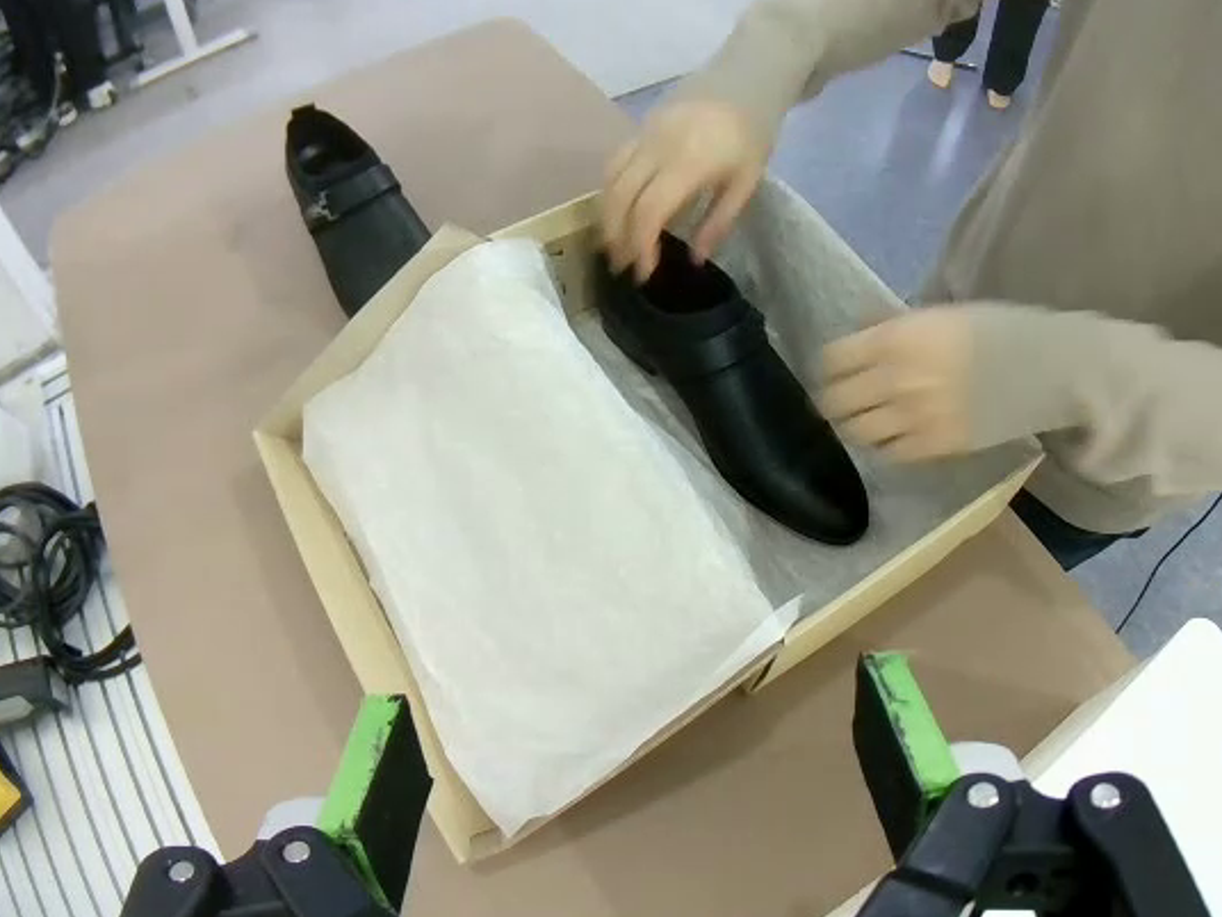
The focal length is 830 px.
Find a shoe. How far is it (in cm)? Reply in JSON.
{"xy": [682, 325], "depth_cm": 54.9}
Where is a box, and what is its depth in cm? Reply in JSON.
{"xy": [566, 229], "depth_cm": 57.8}
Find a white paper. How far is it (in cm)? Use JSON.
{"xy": [566, 594], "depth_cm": 46.5}
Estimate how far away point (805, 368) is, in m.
0.613
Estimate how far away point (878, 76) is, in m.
2.494
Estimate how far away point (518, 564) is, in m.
0.486
